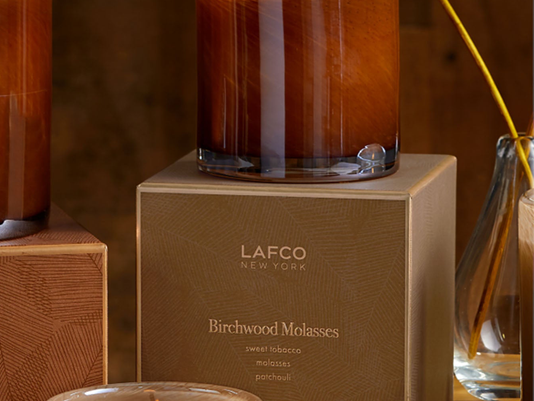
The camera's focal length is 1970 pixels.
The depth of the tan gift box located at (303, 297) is 78.7 centimetres.
